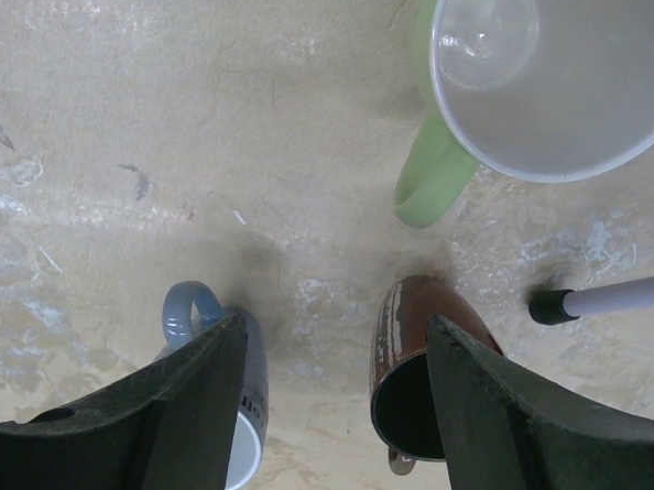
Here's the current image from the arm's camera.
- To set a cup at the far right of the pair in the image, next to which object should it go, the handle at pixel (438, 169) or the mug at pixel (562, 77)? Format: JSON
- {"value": "the mug"}
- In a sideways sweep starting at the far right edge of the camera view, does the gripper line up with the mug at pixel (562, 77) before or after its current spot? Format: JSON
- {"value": "before"}
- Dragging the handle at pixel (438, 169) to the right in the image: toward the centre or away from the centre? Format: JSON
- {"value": "away from the centre"}
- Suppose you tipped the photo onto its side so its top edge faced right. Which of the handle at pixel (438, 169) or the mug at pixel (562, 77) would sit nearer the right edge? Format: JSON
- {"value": "the mug"}
